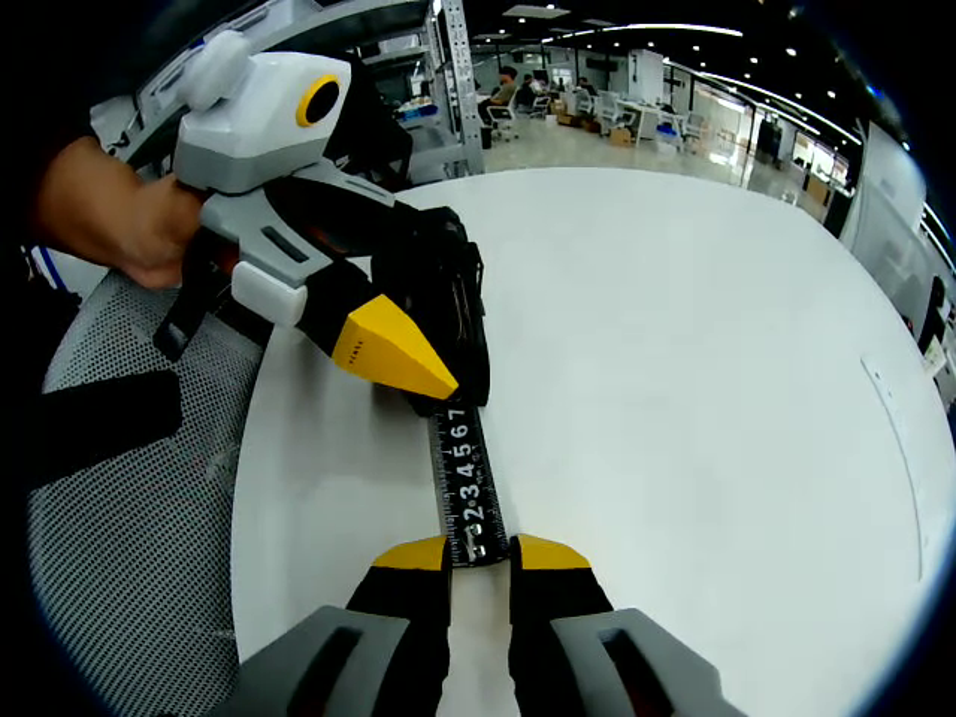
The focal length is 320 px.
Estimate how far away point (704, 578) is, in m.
0.10
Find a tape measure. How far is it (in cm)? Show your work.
Pixel: (466, 492)
Edge pixels: (438, 492), (492, 480)
Size in the image = √((492 - 438)² + (492 - 480)²) = 55 px
Real size ≈ 2.2 cm
Depth = focal length × real size / size in the image = 320 × 2.2 / 55 = 12.8 cm
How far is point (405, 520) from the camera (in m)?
0.14
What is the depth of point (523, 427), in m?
0.16
